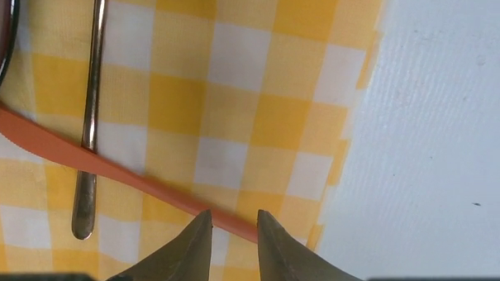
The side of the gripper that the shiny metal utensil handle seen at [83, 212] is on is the left.
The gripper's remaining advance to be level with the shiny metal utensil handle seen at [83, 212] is 1.1 centimeters.
